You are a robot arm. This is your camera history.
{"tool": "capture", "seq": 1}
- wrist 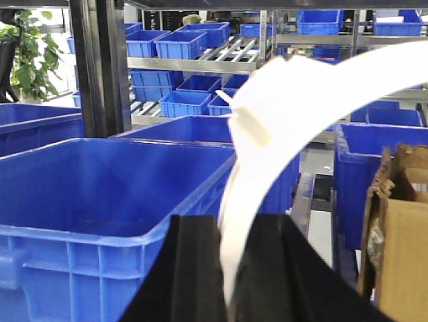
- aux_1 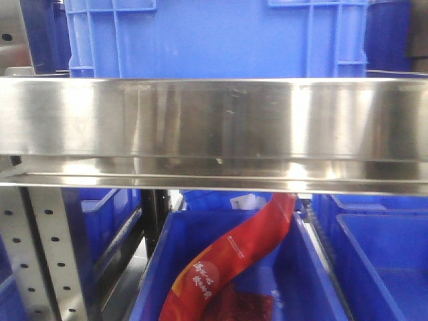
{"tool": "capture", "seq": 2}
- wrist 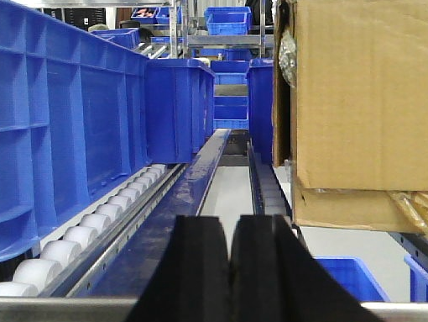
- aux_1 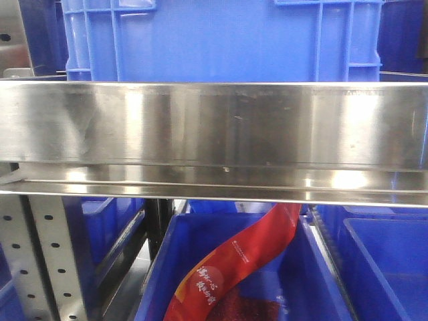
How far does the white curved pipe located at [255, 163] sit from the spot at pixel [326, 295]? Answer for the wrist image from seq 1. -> 3.9 centimeters.
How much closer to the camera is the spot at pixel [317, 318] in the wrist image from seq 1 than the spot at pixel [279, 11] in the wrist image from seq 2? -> 27.2 centimeters.
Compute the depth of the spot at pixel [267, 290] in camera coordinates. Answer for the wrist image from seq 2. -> 8.1 centimeters.
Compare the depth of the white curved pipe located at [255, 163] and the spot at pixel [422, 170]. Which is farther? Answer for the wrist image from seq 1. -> The spot at pixel [422, 170].
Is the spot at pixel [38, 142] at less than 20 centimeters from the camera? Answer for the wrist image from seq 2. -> No.
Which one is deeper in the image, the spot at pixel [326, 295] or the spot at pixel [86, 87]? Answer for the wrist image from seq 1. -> The spot at pixel [86, 87].
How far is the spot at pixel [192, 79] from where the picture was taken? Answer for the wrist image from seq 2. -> 67.2 centimeters.
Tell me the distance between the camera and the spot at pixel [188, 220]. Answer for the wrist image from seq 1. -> 11.6 centimeters.
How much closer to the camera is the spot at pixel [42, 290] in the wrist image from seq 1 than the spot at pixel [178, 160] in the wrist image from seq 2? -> 33.5 centimeters.
